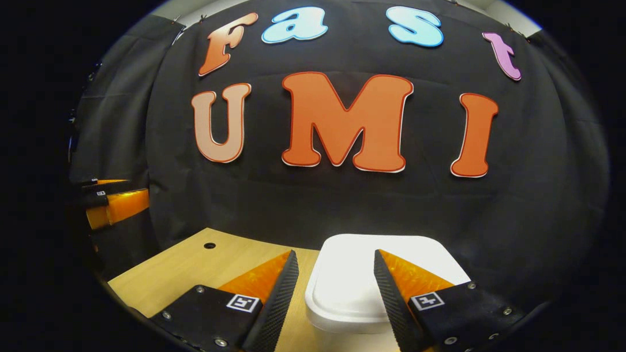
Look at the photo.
Is pixel column 352, row 158 farther from the camera than pixel column 397, row 109? Write 1 for yes and 0 for no.
1
Find the distance between pixel column 338, row 202 and the camera. (Unit: inches)
The camera is 21.5 inches from pixel column 338, row 202.
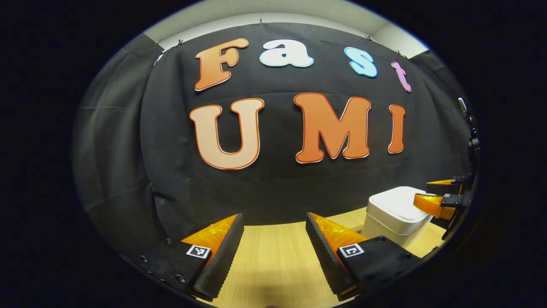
Is pixel column 172, row 104 farther from the camera than pixel column 200, row 222? Write 1 for yes and 0 for no.
0
Find the distance between pixel column 165, row 104 and the camera. (Unit: inches)
The camera is 15.9 inches from pixel column 165, row 104.
